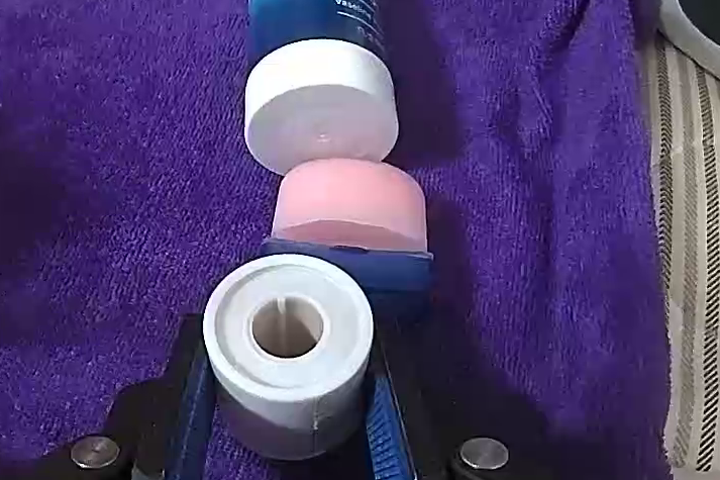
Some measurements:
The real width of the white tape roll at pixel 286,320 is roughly 2.8 centimetres.
